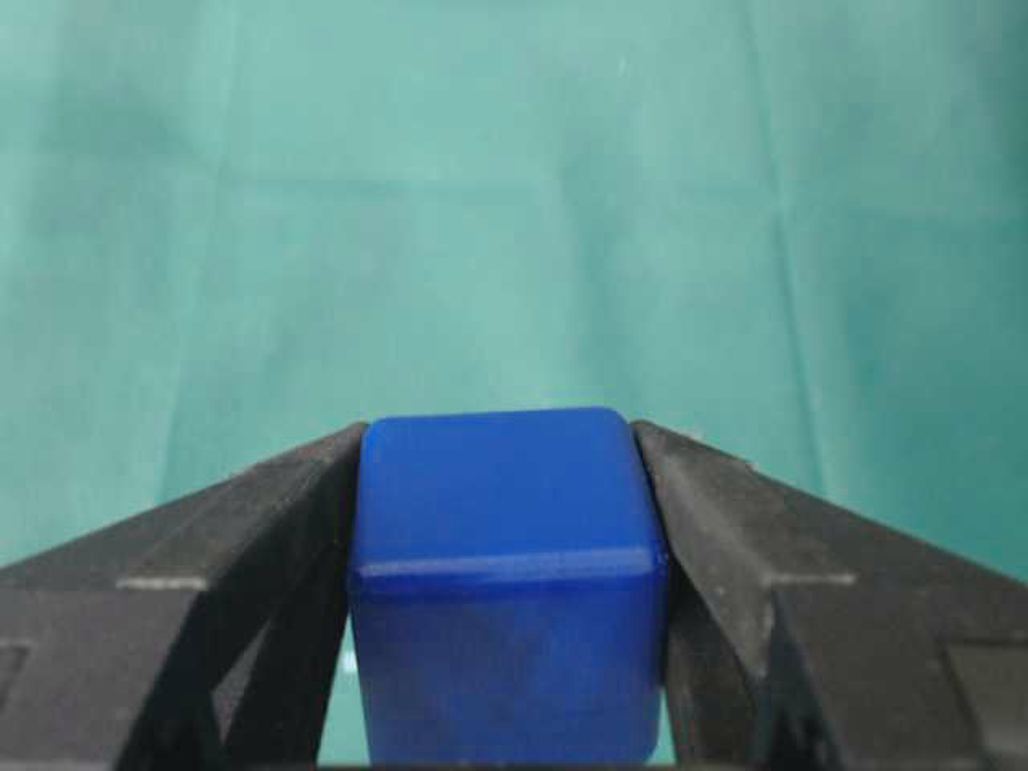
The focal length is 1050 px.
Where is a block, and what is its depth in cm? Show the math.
Position in the image: (506, 532)
Edge pixels: (350, 585), (667, 585)
Size in the image = 667 - 350 = 317 px
True size: about 3.7 cm
Depth = focal length * true size / size in the image = 1050 * 3.7 / 317 = 12.3 cm
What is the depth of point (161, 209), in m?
0.417
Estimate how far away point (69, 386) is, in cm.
38.4
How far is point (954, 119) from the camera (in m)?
0.465
